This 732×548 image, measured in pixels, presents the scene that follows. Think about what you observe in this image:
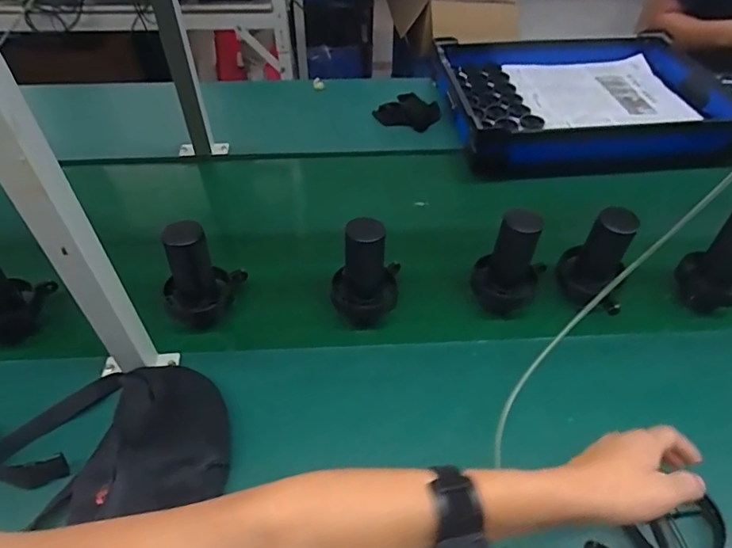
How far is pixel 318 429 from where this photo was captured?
662 mm

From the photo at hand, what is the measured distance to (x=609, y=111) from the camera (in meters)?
1.122

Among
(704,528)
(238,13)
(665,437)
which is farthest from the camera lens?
(238,13)

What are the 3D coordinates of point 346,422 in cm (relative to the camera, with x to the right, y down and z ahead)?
(-2.6, 19.6, 66.8)

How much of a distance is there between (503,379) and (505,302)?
13.7 centimetres

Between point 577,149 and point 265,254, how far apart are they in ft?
2.277

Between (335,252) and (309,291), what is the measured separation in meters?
0.089

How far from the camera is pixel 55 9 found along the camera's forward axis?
1.660 metres

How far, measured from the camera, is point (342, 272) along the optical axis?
0.764 meters

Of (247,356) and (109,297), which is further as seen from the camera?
(247,356)

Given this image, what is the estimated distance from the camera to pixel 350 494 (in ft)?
1.163

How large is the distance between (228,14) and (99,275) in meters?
1.428

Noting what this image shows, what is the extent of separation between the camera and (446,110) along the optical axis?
1.222m

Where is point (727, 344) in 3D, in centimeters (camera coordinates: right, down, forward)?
(54.0, 10.5, 75.7)

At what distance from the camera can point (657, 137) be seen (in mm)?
1076

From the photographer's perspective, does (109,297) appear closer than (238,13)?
Yes

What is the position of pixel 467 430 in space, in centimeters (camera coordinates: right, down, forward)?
(13.0, 20.1, 65.2)

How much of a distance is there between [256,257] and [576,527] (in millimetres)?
594

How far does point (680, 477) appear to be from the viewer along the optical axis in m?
0.383

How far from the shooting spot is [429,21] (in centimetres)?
229.4

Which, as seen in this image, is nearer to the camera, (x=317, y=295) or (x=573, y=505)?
(x=573, y=505)

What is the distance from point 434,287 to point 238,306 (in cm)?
33.3

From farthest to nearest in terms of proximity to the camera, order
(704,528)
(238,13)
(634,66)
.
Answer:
1. (238,13)
2. (634,66)
3. (704,528)
